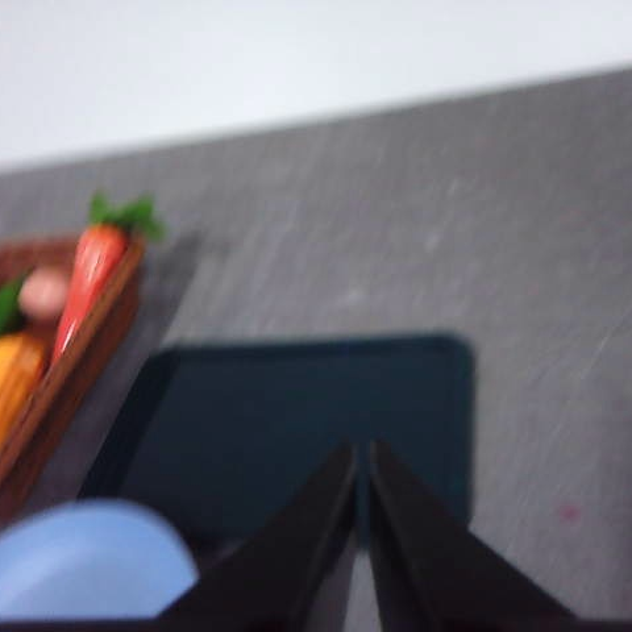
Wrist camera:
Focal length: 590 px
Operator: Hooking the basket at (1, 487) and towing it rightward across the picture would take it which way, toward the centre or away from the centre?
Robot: toward the centre
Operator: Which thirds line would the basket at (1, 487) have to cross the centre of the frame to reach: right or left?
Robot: right
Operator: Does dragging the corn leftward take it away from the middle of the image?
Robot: yes
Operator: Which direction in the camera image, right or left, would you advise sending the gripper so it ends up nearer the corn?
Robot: left
